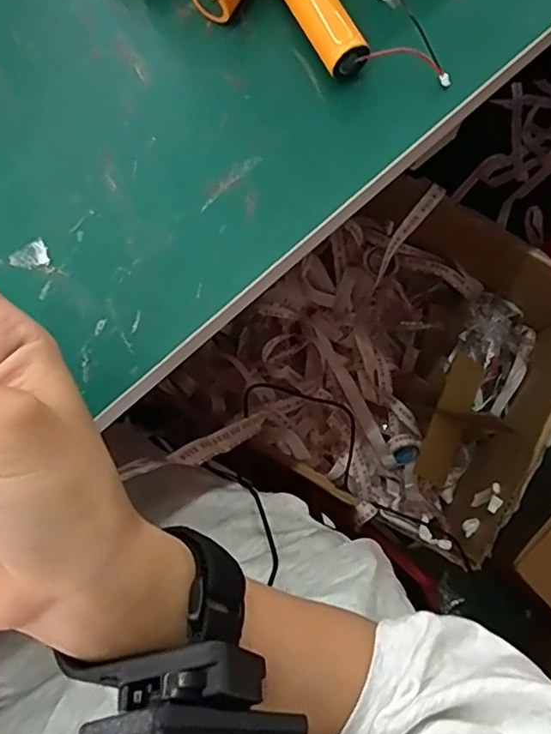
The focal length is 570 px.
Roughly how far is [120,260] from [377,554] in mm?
295

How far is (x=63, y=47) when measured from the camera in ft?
0.974

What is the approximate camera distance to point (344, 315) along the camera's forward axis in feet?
2.617

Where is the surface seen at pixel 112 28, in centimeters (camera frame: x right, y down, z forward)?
(-8.2, -17.2, 29.7)

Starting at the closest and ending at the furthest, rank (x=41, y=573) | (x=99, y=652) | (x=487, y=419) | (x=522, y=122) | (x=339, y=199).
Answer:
(x=41, y=573)
(x=99, y=652)
(x=339, y=199)
(x=487, y=419)
(x=522, y=122)

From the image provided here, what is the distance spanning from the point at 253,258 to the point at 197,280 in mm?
28

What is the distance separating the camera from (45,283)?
279 millimetres

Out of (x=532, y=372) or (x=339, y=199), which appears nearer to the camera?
(x=339, y=199)

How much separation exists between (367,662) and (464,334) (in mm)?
579

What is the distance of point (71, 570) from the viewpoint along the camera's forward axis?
0.530ft

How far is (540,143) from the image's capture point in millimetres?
1053

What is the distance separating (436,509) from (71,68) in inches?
28.54

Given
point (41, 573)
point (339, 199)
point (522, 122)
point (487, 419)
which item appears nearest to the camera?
point (41, 573)

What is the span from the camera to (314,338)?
776 mm

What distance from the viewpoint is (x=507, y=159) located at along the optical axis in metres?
1.039

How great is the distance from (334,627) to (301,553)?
0.171 metres

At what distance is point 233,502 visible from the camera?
1.561ft

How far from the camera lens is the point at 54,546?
15.6 cm

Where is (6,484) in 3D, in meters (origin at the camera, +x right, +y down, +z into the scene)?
(-0.066, 0.029, 0.148)

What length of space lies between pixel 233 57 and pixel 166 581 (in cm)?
24.9

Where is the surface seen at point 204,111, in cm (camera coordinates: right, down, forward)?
(-3.4, -12.7, 28.7)

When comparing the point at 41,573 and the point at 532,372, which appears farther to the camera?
the point at 532,372

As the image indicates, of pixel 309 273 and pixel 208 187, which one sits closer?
pixel 208 187
